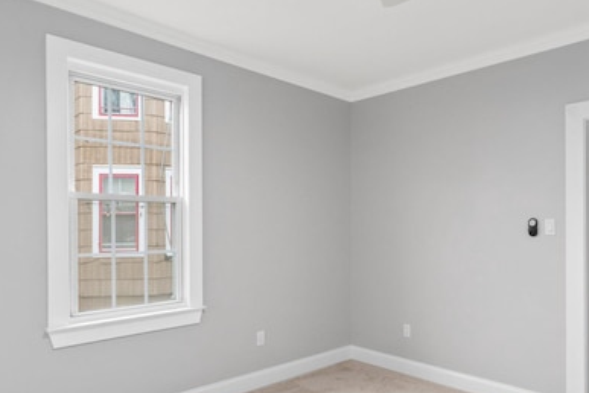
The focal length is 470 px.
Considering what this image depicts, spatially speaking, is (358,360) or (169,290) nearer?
(169,290)

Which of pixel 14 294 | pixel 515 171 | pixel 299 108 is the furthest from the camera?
pixel 299 108

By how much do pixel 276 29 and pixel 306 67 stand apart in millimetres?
770

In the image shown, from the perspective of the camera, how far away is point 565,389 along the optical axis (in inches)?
117

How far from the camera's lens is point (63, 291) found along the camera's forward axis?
297 cm

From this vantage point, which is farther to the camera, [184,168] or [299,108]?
[299,108]

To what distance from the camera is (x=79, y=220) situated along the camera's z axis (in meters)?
3.33

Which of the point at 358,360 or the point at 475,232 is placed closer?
the point at 475,232

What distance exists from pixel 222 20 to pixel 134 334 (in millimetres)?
2143

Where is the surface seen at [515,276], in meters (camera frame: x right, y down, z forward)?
(1.66, 0.60, 3.34)

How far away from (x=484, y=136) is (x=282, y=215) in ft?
5.92

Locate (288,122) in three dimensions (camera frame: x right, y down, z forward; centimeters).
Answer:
(-3, -64, 422)

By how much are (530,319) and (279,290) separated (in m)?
2.04

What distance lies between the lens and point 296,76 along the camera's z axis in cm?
426

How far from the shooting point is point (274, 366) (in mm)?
3996

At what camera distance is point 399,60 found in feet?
12.5

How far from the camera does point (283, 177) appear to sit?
4.16 meters

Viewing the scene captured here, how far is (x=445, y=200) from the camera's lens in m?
3.86

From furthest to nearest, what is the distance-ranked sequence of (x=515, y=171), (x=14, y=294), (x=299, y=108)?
(x=299, y=108), (x=515, y=171), (x=14, y=294)

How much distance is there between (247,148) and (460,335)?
2.31m

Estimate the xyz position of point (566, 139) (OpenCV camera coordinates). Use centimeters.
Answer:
(188, -40, 305)

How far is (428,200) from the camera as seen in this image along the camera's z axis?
400 centimetres

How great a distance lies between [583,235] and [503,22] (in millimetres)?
1523
